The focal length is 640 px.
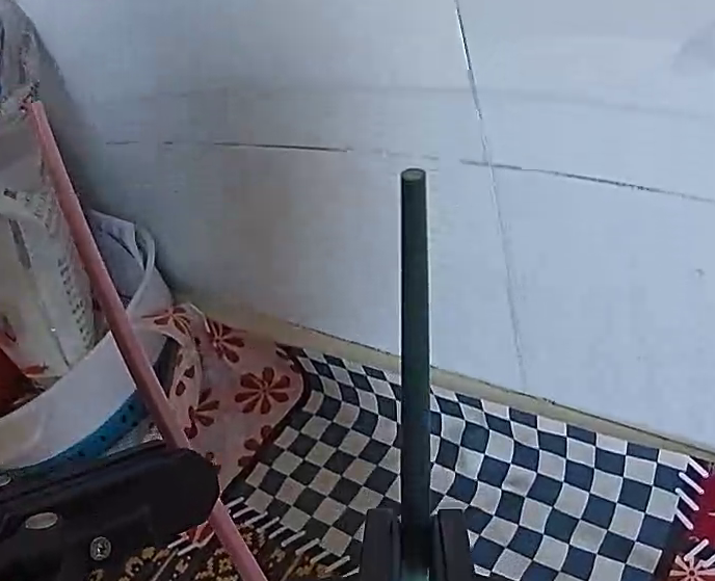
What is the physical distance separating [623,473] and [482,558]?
0.262 ft

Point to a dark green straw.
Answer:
(415, 333)

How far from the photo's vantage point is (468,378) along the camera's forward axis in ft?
1.065

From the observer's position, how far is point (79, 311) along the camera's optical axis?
1.102 feet

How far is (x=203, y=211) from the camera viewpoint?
37.4 cm

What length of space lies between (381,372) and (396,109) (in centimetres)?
15.5

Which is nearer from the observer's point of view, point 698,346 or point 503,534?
point 698,346

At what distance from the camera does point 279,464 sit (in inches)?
14.68

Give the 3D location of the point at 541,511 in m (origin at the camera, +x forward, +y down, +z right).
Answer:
(0.292, 0.107, 0.090)

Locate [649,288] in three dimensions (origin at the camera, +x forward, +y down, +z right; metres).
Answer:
(0.220, -0.003, 0.107)

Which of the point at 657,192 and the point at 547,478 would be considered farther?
the point at 547,478

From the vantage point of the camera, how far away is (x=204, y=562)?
33.1cm

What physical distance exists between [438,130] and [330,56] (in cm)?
5.2

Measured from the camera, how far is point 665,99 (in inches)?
6.75

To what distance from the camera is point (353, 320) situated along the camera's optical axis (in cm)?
35.6

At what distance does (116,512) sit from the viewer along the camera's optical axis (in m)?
0.125

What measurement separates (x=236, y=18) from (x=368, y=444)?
242 mm
